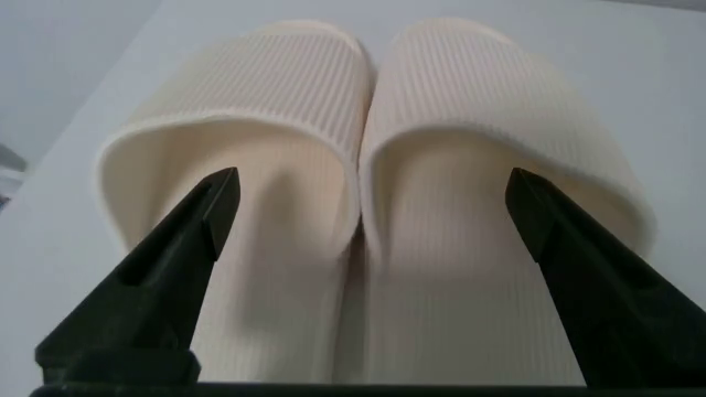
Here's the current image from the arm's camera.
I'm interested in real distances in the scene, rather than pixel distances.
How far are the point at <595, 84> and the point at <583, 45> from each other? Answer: About 34 millimeters
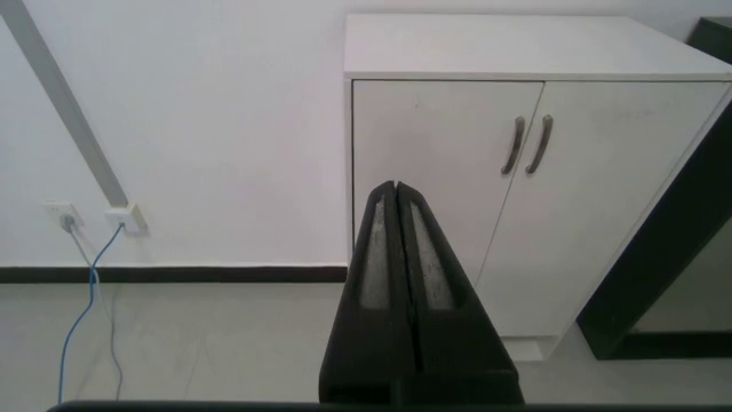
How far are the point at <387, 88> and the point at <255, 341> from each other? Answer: About 884 millimeters
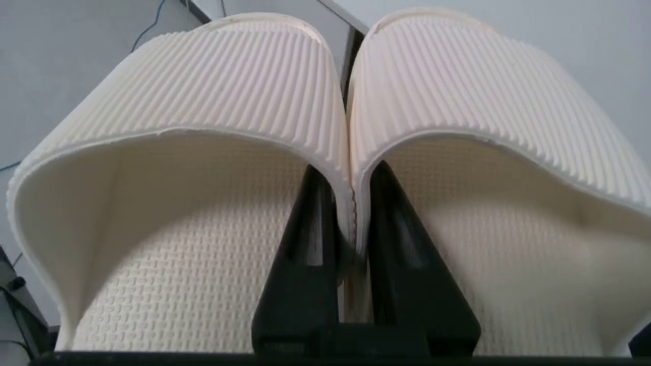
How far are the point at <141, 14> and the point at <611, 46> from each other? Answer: About 1746 millimeters
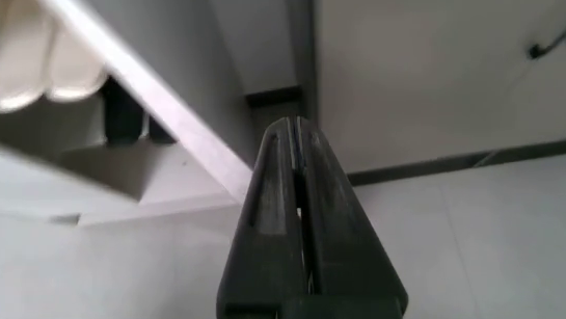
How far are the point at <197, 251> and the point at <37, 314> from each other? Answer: About 513 millimeters
